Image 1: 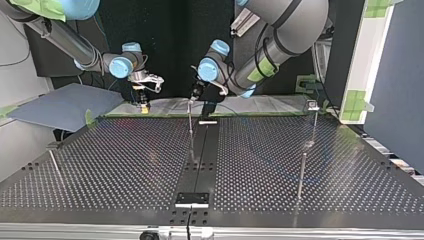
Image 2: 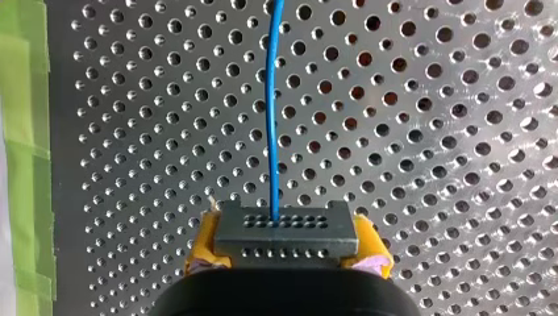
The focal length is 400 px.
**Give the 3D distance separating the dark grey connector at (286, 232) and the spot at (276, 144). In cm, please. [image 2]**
Approximately 15.8 centimetres.

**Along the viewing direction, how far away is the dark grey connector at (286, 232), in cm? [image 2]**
I'd say 11.3 centimetres.

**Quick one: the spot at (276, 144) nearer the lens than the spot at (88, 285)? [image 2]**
Yes.

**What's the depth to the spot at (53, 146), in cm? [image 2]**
30.4 centimetres.

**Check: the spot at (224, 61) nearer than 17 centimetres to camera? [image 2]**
No.

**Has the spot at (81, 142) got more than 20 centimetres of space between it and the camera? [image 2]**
Yes.

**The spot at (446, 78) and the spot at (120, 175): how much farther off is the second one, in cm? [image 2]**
The spot at (120, 175) is 7.1 centimetres farther back.

